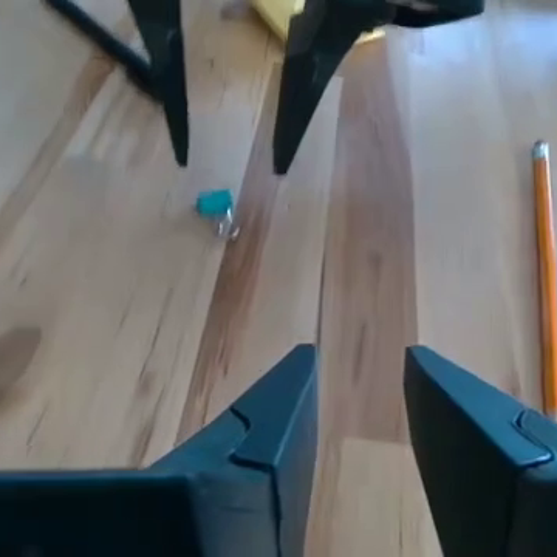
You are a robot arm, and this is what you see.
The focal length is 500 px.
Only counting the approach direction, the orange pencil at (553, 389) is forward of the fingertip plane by 8 centimetres.
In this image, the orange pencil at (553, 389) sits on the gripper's right.
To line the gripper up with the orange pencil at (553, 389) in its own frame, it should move 8 centimetres right and 6 centimetres down.
